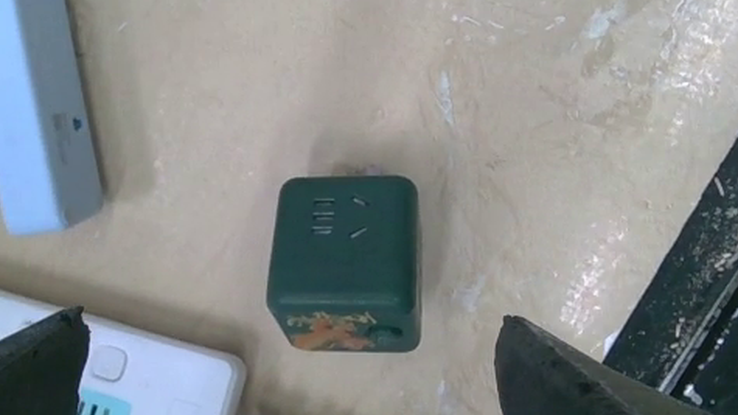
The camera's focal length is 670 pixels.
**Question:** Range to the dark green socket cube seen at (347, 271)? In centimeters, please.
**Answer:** 24.8

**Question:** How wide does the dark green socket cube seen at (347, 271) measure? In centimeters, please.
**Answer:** 5.6

